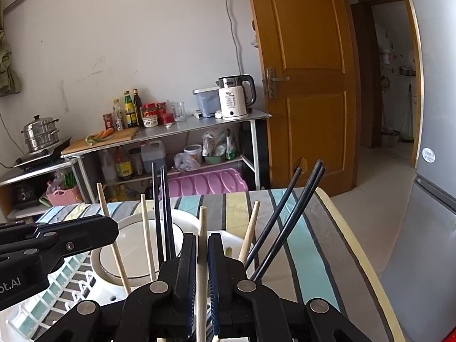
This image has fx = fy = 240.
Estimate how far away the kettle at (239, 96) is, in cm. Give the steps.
True size ≈ 20.3 cm
Edges: (219, 100), (256, 93)
Size in the image = sqrt((256 - 219)^2 + (100 - 93)^2) = 38 px
Depth = focal length * true size / size in the image = 240 * 20.3 / 38 = 128.2 cm
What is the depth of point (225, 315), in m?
0.070
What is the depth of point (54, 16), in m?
1.176
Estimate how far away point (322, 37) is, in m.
1.162
